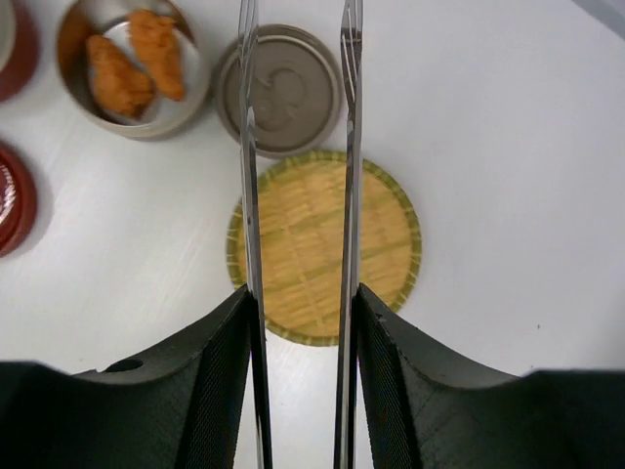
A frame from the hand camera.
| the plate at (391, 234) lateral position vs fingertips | 3.1 in to the right |
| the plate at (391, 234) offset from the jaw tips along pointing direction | 6.0 in |
